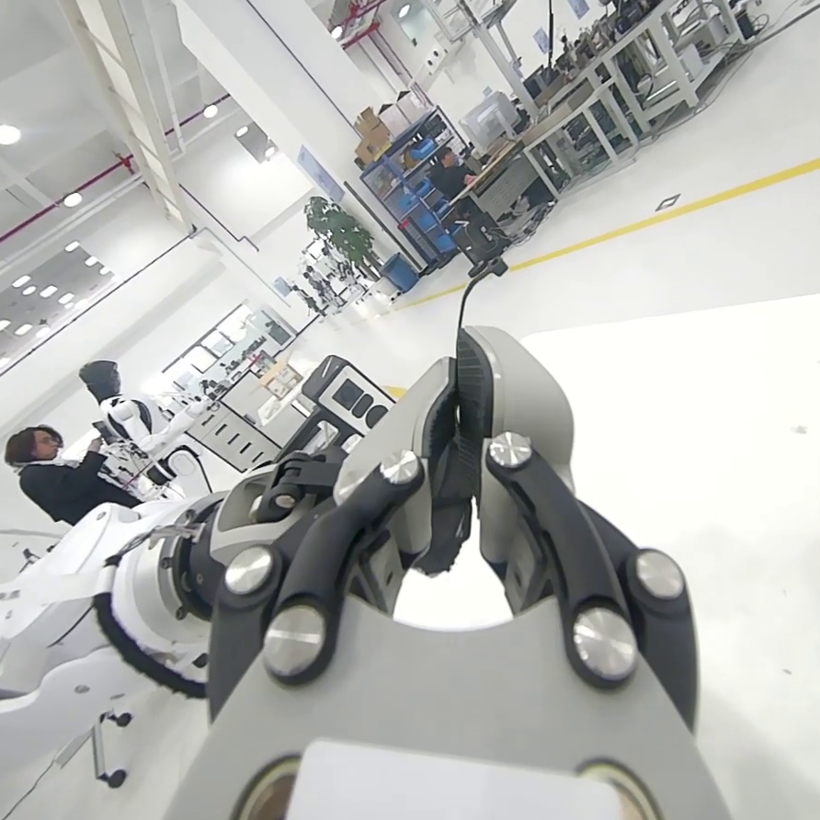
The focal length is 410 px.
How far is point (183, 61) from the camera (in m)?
5.060
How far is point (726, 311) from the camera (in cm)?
50.0
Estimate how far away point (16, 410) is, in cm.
521.3
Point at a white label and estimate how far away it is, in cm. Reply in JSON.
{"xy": [361, 805], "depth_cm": 4.5}
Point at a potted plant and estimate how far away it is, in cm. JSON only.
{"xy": [329, 219], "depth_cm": 524.9}
